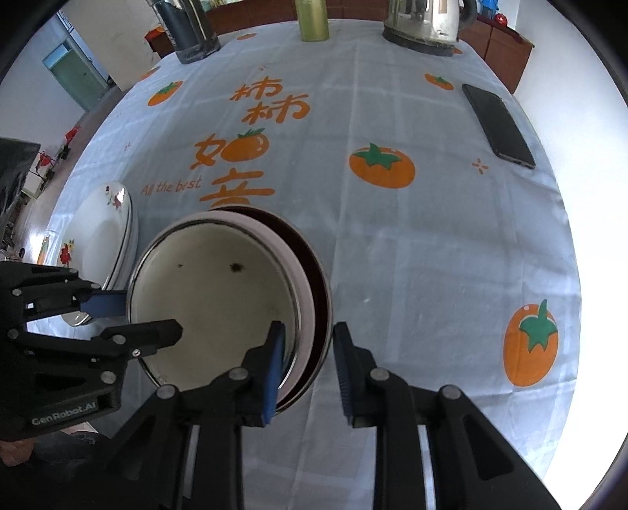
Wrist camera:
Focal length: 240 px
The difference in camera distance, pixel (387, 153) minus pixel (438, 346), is 5.3 centimeters.
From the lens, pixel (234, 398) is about 6.9 centimeters away.
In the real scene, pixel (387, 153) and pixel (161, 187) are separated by 25.7 centimeters, point to point.
